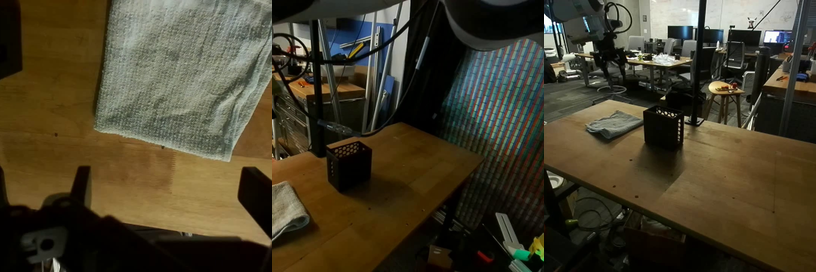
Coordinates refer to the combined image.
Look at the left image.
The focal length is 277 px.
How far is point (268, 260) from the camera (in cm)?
7.5
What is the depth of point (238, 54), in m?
0.32
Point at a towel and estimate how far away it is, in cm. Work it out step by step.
Pixel: (173, 76)
Edges: (102, 59), (269, 82)
Apparent size = √((269 − 102)² + (82 − 59)²) = 169 px
Physical size ≈ 20.4 cm
Distance from the camera = focal length × physical size ÷ apparent size = 277 × 20.4 ÷ 169 = 33.4 cm
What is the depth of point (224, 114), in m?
0.35
